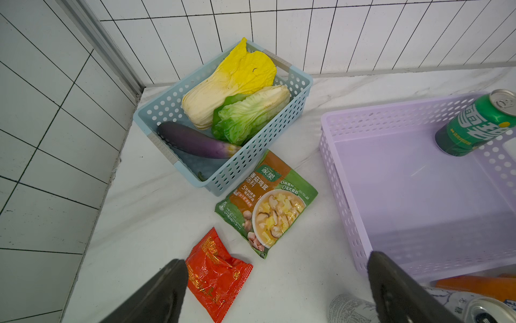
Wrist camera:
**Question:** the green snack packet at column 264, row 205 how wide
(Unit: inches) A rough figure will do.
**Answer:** I'd estimate 6 inches.

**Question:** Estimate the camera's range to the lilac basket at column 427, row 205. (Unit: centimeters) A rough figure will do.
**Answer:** That's 33 centimeters.

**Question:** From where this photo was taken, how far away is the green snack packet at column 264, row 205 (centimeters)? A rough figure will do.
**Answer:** 32 centimeters.

